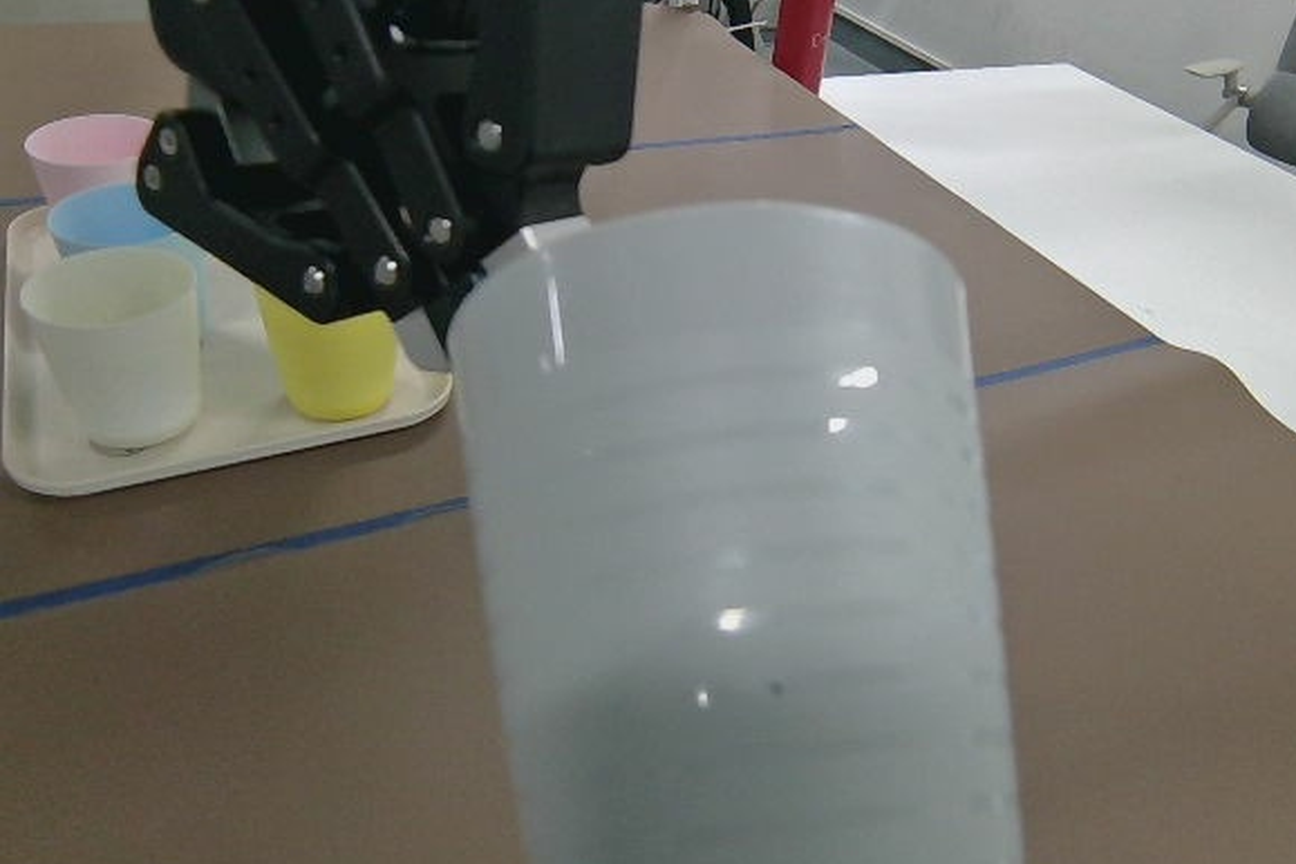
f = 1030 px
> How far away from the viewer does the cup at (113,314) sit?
21 in
